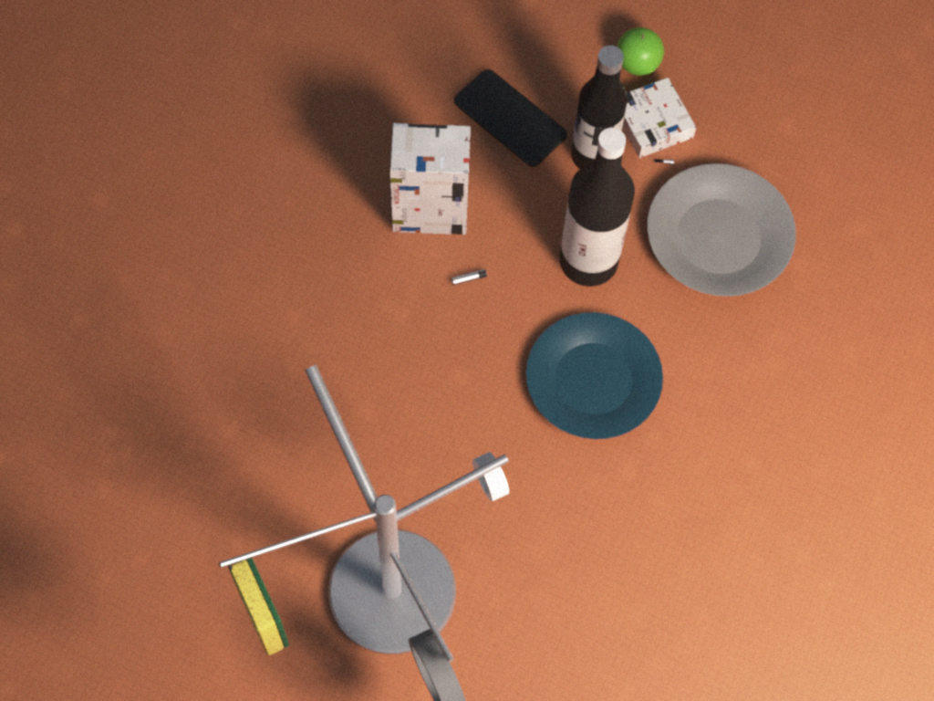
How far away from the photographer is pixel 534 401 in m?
2.02

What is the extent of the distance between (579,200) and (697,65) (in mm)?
411

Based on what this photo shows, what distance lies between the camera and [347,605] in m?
1.92

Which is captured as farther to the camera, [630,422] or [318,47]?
[318,47]

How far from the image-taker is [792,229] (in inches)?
83.21

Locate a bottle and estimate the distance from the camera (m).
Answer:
[599, 106], 2.027 m

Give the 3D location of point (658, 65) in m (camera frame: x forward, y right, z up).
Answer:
(2.204, 0.255, 0.379)

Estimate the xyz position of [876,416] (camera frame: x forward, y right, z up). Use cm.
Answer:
(204.0, 50.5, -8.1)

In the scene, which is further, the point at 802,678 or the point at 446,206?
the point at 446,206

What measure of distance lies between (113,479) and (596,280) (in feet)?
2.11

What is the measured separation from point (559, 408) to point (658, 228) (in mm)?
277

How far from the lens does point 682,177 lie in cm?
214.2

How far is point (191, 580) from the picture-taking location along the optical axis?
1.94 m

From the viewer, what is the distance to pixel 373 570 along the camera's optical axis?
1.94 meters

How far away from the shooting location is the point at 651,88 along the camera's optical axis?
7.179ft

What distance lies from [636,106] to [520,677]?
765mm

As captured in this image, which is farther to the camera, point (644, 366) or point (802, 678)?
point (644, 366)

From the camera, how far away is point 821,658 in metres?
1.92
